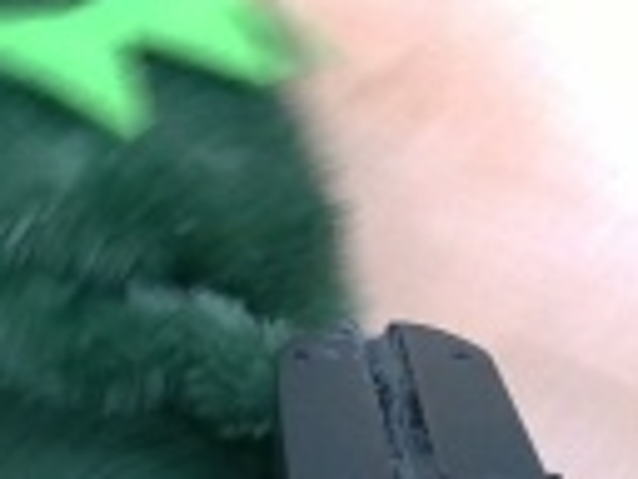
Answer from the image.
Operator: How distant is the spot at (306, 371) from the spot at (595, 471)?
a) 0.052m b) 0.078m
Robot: a
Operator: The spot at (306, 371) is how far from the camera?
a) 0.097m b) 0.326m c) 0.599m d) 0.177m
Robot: a
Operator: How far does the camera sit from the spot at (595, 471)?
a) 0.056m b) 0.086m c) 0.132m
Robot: c
